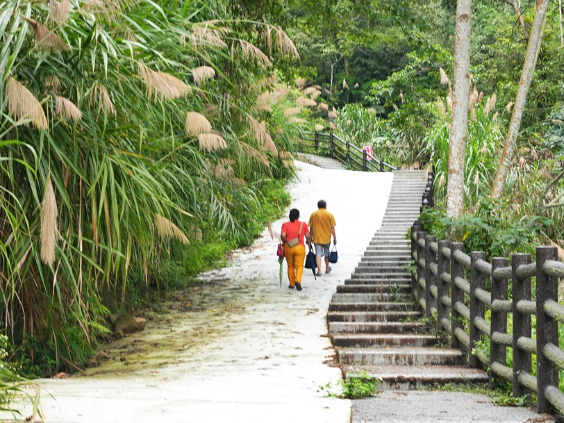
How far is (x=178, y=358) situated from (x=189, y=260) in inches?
266

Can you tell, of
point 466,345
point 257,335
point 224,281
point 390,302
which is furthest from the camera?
point 224,281

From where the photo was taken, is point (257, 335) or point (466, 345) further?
point (257, 335)

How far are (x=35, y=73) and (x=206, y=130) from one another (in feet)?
5.56

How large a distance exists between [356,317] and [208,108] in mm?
3572

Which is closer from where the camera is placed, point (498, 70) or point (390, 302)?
point (390, 302)

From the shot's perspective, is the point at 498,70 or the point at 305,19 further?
the point at 498,70

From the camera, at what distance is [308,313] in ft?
40.8

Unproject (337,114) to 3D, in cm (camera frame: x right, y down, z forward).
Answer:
(268, -464, 4235)

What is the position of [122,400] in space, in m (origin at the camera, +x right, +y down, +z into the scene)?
(-1.14, 1.35, 6.28)

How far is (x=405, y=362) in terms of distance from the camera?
8.51m

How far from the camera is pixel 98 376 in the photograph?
7935 millimetres

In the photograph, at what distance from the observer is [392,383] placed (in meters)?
7.34

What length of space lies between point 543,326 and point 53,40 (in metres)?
3.63

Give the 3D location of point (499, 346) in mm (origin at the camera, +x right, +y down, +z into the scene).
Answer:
(1778, 1110, 7186)

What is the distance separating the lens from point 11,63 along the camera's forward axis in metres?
5.89

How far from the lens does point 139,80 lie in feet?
23.0

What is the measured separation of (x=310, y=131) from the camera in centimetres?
3726

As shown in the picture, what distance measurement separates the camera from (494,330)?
7120 mm

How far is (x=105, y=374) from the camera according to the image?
812 cm

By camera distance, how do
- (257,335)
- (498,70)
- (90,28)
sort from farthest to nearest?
1. (498,70)
2. (257,335)
3. (90,28)

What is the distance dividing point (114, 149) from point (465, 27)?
6.82 m

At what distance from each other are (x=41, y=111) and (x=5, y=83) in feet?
2.41
